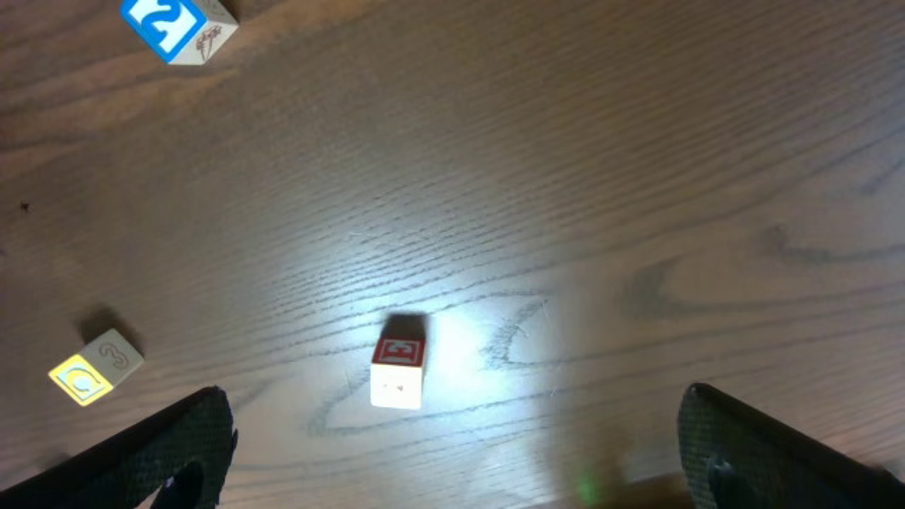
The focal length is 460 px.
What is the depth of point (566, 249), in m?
0.27
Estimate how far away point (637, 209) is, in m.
0.25
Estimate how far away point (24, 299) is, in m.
0.29
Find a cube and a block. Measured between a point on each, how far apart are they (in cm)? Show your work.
Cube: pixel (398, 362), depth ≈ 26.6 cm
Block: pixel (95, 369), depth ≈ 27.6 cm
Offset across the image ≈ 18.5 cm
Depth offset = 27.6 - 26.6 = 1.0 cm
Total distance = √(offset across the image² + depth offset²) = √(18.5² + 1.0²) = 18.5 cm
